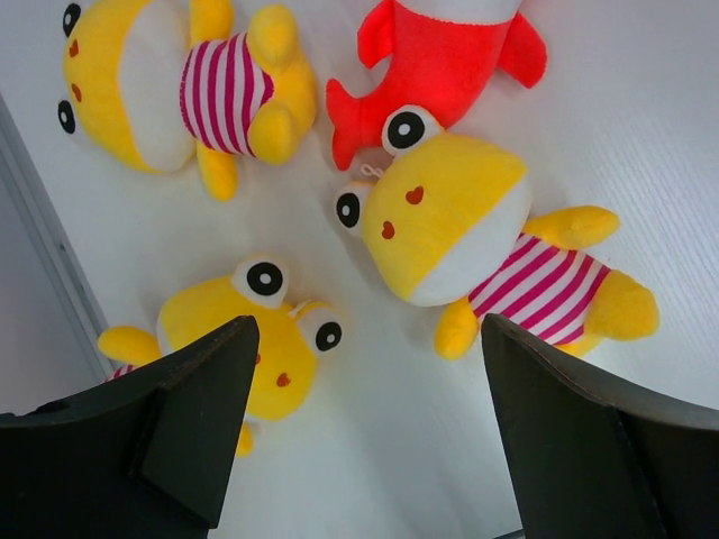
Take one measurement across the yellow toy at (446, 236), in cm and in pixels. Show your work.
Real size ≈ 19.4 cm
Opposite edges: (353, 182), (620, 339)
Size in pixels = √((620 - 353)² + (339 - 182)²) = 310 px
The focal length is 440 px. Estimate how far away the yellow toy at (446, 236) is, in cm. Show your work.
Depth = focal length × real size / size in pixels = 440 × 19.4 / 310 = 27.5 cm
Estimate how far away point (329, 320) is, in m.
0.326
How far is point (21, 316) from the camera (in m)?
0.400
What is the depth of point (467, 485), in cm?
34.4
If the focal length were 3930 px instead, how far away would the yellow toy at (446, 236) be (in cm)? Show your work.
Depth = focal length × real size / size in pixels = 3930 × 19.4 / 310 = 245.9 cm
